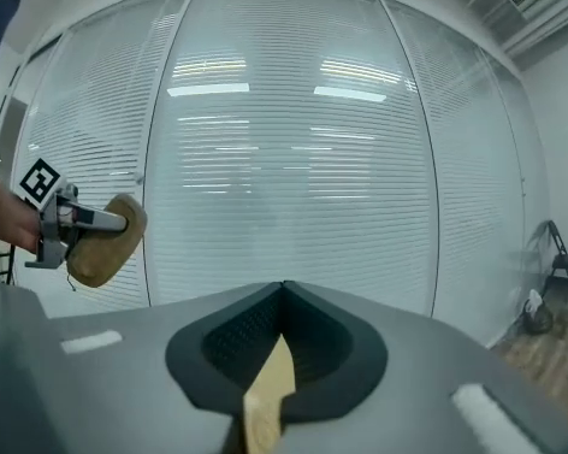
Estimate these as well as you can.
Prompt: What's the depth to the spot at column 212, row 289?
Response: 55.6 centimeters.

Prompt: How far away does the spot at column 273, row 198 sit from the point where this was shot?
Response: 55.0 centimeters.

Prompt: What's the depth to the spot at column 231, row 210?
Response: 54.4 centimeters.

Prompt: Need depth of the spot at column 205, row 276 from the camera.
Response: 55.2 centimeters.

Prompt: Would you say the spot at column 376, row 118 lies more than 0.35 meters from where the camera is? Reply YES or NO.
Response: YES.

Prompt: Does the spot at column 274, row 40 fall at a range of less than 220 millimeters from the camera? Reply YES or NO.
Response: NO.

